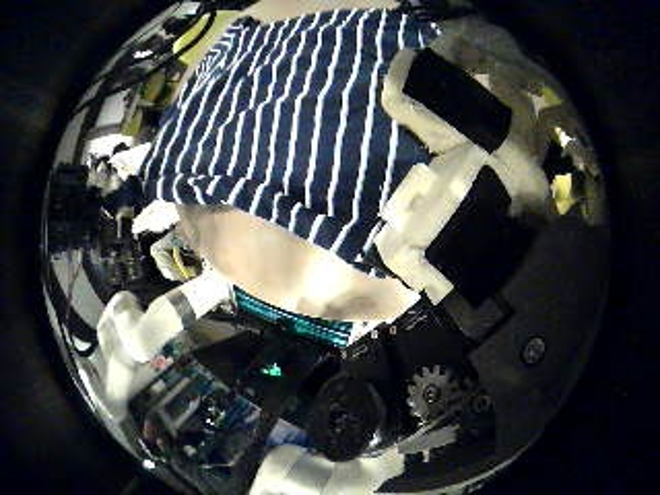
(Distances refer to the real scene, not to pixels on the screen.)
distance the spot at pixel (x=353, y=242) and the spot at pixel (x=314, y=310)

Roughly 13.5 cm in a straight line.

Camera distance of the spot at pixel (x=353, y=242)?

16.3 cm, roughly.

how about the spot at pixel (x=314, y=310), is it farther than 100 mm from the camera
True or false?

true

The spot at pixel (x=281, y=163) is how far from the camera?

Approximately 18.0 cm.

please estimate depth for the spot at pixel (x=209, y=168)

I'd estimate 21.9 cm.

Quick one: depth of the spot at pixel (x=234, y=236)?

Its depth is about 24.6 cm.

